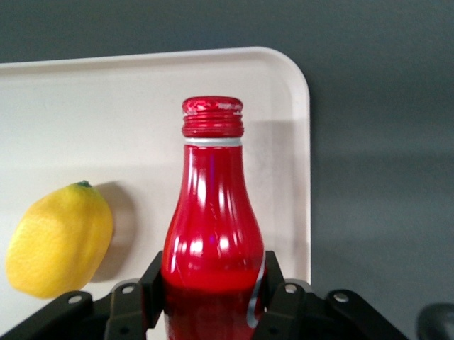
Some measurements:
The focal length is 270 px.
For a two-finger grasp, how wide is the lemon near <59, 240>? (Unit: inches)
About 2.1in across.
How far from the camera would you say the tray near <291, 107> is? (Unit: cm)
The camera is 18.9cm from the tray near <291, 107>.
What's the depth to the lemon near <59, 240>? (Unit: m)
Maybe 0.157m.
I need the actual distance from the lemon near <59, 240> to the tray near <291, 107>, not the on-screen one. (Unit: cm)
Close to 16.7cm.
